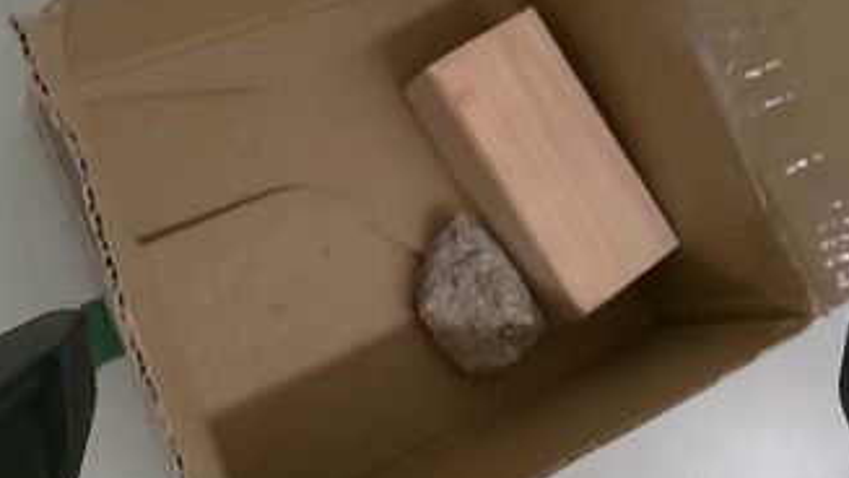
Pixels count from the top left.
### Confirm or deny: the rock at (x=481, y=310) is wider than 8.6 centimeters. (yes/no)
No

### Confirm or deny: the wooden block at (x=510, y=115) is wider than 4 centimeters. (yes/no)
Yes

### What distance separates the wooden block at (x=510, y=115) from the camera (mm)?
Around 434 millimeters

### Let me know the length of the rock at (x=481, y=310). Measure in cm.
Around 6.1 centimeters

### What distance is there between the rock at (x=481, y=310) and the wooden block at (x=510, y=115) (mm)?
Around 83 millimeters

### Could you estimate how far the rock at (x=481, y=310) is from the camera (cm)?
Around 43.1 centimeters

